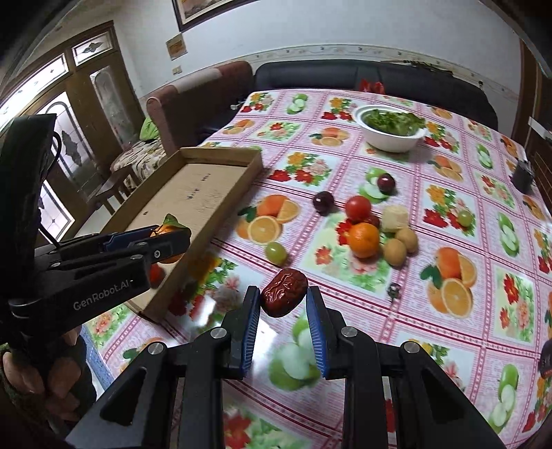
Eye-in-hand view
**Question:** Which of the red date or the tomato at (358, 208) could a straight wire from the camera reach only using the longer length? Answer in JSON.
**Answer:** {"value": "the tomato"}

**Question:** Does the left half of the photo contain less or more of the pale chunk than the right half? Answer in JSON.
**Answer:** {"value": "less"}

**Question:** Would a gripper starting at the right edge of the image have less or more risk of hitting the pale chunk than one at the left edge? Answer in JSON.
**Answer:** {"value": "more"}

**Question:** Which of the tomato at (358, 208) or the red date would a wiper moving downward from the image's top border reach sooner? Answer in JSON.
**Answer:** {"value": "the tomato"}

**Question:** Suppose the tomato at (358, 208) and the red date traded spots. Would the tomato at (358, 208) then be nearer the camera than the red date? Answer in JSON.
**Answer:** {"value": "yes"}

